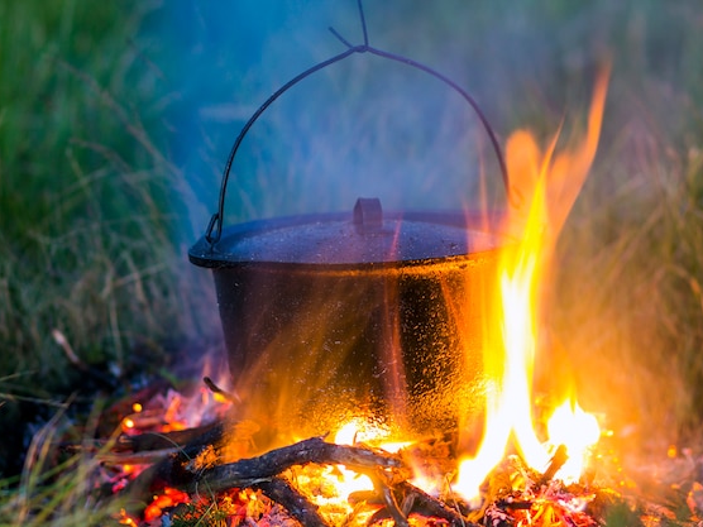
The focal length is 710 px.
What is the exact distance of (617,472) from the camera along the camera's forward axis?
2695 millimetres

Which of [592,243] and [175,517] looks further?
[592,243]

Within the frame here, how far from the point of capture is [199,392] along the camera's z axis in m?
3.17

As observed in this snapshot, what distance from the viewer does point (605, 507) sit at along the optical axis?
225 centimetres

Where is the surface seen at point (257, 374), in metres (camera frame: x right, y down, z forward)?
(-0.31, 0.36, 2.33)

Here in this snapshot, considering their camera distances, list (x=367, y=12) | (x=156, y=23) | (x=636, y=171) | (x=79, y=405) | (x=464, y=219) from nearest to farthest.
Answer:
1. (x=464, y=219)
2. (x=79, y=405)
3. (x=636, y=171)
4. (x=156, y=23)
5. (x=367, y=12)

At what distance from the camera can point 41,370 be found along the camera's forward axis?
3.32 m

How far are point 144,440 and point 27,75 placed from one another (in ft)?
10.0

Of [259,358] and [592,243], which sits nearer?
[259,358]

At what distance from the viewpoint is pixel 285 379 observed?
7.44 feet

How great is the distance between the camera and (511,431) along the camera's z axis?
8.14 feet

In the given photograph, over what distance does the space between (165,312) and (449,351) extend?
2.10 m

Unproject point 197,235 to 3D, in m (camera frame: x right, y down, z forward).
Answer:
(-0.89, -0.16, 4.15)

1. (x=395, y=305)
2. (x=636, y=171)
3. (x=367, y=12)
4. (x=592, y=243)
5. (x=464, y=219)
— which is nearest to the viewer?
(x=395, y=305)

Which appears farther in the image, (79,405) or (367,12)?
(367,12)

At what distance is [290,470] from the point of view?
2.27m

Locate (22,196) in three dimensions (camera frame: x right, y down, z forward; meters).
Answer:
(-1.76, -0.36, 3.84)

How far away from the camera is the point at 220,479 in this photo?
2244 millimetres

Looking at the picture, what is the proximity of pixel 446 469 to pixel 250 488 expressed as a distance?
64 cm

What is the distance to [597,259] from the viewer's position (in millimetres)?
3621

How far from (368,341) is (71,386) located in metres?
1.86

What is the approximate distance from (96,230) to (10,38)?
70.8 inches

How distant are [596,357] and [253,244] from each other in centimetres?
200
